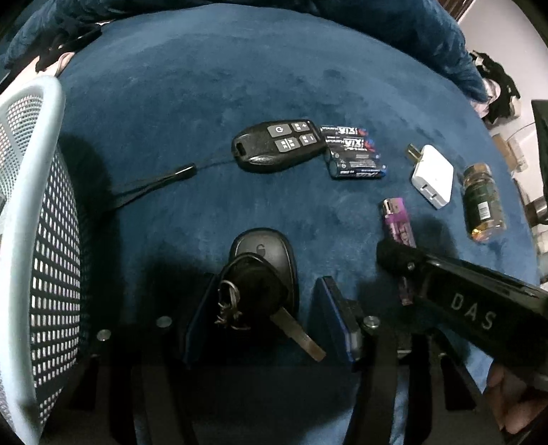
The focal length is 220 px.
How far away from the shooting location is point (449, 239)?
0.490ft

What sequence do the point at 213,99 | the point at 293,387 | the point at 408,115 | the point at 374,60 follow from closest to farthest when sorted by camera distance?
the point at 293,387, the point at 213,99, the point at 408,115, the point at 374,60

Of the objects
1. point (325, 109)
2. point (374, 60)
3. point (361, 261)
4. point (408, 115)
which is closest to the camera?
point (361, 261)

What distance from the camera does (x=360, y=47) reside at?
294 mm

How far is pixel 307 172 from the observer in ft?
0.466

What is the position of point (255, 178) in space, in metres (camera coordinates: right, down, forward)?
(-0.011, -0.027, 0.132)

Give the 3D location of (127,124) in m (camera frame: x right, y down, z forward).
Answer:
(-0.112, -0.076, 0.129)

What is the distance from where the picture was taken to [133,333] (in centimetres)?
6.4

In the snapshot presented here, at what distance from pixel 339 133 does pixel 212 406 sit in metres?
0.197

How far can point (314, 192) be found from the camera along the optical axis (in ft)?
0.450

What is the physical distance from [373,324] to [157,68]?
0.273 metres

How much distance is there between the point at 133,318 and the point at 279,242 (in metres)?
0.087

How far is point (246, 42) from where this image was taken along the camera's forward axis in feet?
0.699

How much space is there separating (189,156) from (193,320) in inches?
3.92

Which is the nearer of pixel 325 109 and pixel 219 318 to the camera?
pixel 219 318

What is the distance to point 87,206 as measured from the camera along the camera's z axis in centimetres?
10.0

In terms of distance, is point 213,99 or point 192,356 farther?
point 213,99

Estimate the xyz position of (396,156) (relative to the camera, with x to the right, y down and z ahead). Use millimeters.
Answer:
(112, -61, 171)

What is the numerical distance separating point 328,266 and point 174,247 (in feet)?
0.278

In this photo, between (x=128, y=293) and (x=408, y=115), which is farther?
(x=408, y=115)

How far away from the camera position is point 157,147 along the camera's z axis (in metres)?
0.126

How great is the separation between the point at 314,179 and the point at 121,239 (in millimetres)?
125

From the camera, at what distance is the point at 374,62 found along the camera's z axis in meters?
0.273
